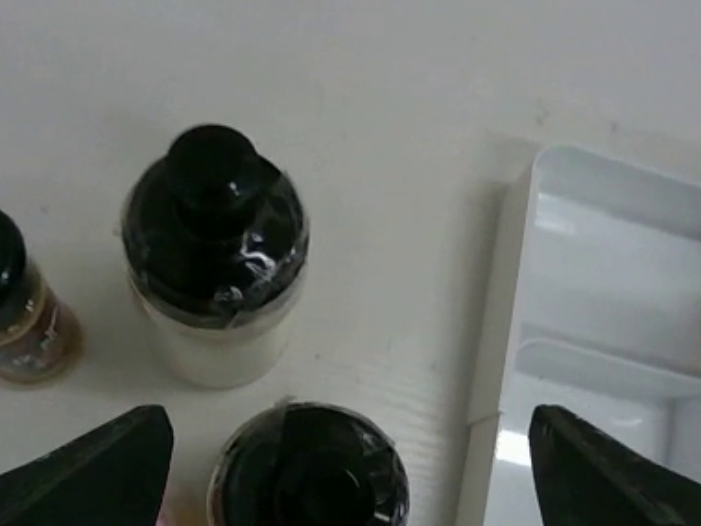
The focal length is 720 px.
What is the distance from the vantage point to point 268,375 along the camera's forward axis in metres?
0.323

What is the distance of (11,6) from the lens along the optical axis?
1.202ft

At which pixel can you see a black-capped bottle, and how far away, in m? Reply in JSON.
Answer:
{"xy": [307, 501], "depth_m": 0.178}

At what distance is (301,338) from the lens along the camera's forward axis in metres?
0.331

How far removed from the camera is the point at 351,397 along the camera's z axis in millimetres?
324

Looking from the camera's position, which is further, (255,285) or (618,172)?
(618,172)

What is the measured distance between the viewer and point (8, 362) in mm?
264

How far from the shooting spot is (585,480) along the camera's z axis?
0.349ft

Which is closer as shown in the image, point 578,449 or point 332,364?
point 578,449

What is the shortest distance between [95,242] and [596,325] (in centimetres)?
24.4

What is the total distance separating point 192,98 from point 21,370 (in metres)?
0.158

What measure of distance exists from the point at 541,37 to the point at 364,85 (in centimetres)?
11.1

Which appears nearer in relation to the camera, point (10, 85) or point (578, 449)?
point (578, 449)

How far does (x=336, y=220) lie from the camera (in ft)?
1.163

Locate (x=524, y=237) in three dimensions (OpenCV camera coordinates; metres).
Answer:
(0.078, -0.011, 0.321)

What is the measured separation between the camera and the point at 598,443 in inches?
4.45

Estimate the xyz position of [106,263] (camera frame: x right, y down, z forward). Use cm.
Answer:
(-11.0, 0.0, 32.8)

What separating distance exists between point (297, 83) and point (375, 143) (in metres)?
0.050
